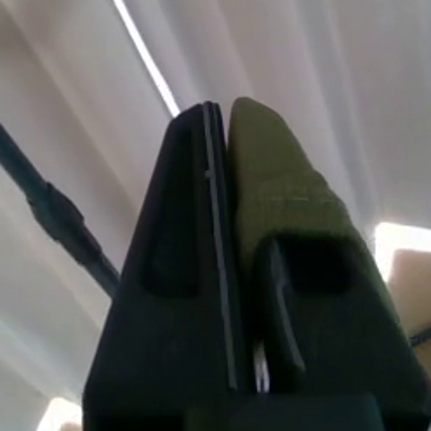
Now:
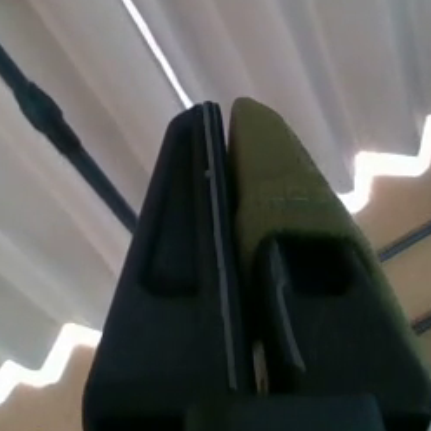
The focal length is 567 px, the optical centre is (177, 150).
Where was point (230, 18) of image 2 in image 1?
[260, 86]
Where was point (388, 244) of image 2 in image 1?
[413, 328]
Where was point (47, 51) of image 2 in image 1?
[58, 117]
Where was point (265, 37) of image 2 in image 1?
[295, 106]
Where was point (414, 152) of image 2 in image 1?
out of view
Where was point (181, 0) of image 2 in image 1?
[210, 66]
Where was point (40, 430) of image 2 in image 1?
out of view
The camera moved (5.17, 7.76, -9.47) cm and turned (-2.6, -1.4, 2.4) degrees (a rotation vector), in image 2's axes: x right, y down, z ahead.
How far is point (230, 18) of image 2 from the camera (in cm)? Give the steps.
Match in image 1: (260, 86)
Lens distortion: small
With the camera's turn undone = (260, 86) rotated by (2.6, 1.4, -2.4) degrees = (271, 56)
Shift in x = 271 - 230 = 41 px
Pixels from centre = 271 - 177 = 94 px
Depth = (focal length * move right - pixels from centre * move ahead) / shift = (567 * 5.17 - 94 * (-9.47)) / 41 = (2931.39 - (-890.18)) / 41 = 3821.57 / 41 = 93.2 cm
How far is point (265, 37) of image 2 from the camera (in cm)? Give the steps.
Match in image 1: (295, 106)
Lens distortion: small
With the camera's turn undone = (295, 106) rotated by (2.6, 1.4, -2.4) degrees = (308, 74)
Shift in x = 308 - 265 = 43 px
Pixels from centre = 308 - 177 = 131 px
Depth = (focal length * move right - pixels from centre * move ahead) / shift = (567 * 5.17 - 131 * (-9.47)) / 43 = (2931.39 - (-1240.57)) / 43 = 4171.96 / 43 = 97.0 cm
